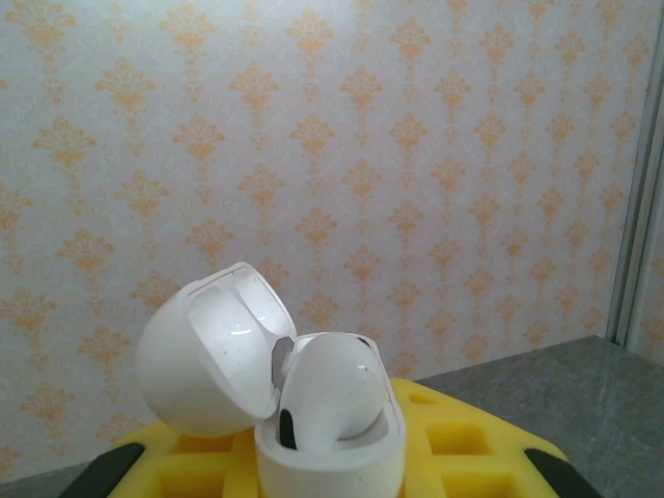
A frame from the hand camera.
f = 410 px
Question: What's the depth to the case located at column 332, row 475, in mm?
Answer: 52 mm

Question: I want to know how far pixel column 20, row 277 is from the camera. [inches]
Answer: 18.2 in

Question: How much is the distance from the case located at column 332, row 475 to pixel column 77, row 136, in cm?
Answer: 50.9 cm

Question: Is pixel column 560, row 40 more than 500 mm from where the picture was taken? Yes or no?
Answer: yes

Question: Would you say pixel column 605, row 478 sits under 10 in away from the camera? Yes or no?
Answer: no

